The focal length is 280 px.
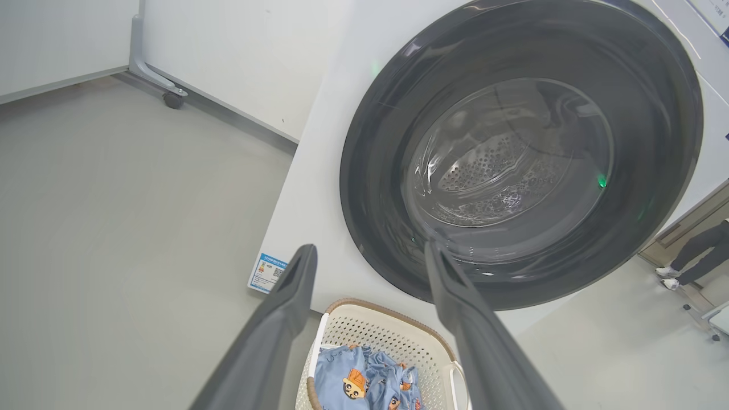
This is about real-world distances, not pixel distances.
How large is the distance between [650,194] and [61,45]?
4.092 ft

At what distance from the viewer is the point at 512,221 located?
506mm

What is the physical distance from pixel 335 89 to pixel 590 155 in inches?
14.78

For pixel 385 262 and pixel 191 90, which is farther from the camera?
pixel 191 90

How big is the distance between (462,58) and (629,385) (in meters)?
1.51

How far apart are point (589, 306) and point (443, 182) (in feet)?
5.15

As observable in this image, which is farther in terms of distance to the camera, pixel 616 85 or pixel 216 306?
pixel 216 306

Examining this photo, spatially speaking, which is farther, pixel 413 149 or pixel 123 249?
pixel 123 249

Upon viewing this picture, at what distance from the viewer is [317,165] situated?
42.6 centimetres

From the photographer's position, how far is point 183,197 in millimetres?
713

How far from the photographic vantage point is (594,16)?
0.903 feet

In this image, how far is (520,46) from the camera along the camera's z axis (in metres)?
0.31

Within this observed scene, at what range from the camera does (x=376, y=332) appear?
1.961ft

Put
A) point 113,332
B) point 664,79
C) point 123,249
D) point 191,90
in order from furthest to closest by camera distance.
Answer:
point 191,90 → point 123,249 → point 113,332 → point 664,79

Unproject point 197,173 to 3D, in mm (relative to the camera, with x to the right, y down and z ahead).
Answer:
(-476, -127, 801)

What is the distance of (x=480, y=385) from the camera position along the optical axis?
67 mm

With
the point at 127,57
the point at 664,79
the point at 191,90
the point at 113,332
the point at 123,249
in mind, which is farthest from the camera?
the point at 191,90

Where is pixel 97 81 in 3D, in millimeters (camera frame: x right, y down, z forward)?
(-864, -442, 870)

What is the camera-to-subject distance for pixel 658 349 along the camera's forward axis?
4.988ft

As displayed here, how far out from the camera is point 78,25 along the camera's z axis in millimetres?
659

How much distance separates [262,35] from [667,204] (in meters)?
1.04

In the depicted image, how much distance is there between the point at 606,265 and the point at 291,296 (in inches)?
21.82

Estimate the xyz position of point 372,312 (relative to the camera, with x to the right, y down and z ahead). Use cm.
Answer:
(1.8, 19.3, 56.8)
